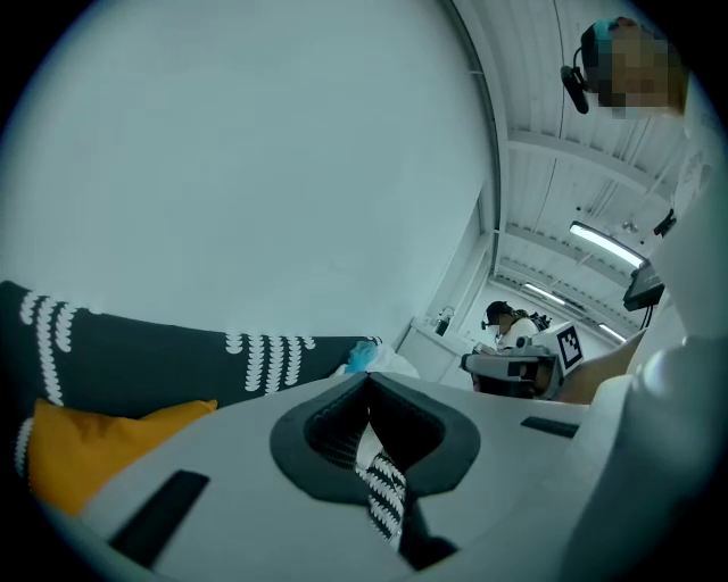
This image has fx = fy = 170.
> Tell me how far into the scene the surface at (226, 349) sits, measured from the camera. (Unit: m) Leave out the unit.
0.326
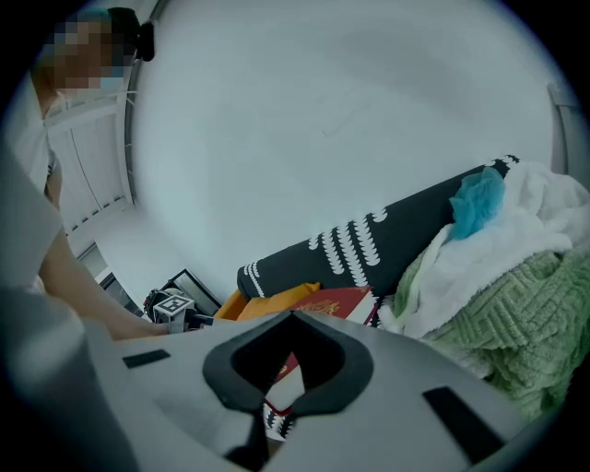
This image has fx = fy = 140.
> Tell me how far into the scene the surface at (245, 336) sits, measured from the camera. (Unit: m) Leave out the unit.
0.064
